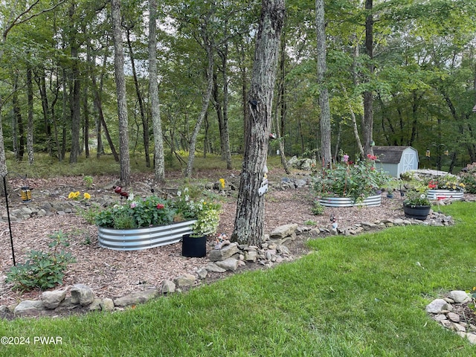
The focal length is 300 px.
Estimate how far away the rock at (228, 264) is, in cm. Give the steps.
Edge pixels: (215, 262), (238, 266)
Real span ~ 24.3 cm
Span in the image = sqrt((238 - 215)**2 + (266 - 262)**2) = 23 px
Depth = focal length * real span / span in the image = 300 * 24.3 / 23 = 317.0 cm
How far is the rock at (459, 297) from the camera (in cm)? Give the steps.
Edge pixels: (449, 297), (470, 297)
Real span ~ 18.2 cm
Span in the image = 470 - 449 = 21 px
Depth = focal length * real span / span in the image = 300 * 18.2 / 21 = 260.0 cm
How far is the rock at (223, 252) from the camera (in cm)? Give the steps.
Edge pixels: (208, 258), (238, 247)
Real span ~ 34.6 cm
Span in the image = sqrt((238 - 208)**2 + (258 - 247)**2) = 32 px
Depth = focal length * real span / span in the image = 300 * 34.6 / 32 = 324.4 cm
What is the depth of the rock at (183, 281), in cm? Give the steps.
Edge pixels: (175, 283), (195, 277)
Real span ~ 20.0 cm
Span in the image = sqrt((195 - 175)**2 + (283 - 277)**2) = 21 px
Depth = focal length * real span / span in the image = 300 * 20.0 / 21 = 285.7 cm
